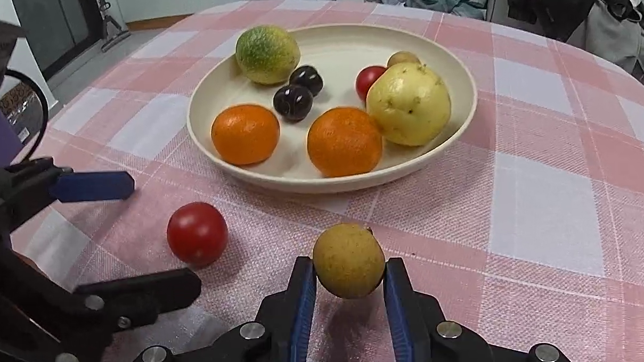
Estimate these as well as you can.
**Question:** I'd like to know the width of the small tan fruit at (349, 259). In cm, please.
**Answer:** roughly 2.4 centimetres

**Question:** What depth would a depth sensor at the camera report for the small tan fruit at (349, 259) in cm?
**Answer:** roughly 10.6 centimetres

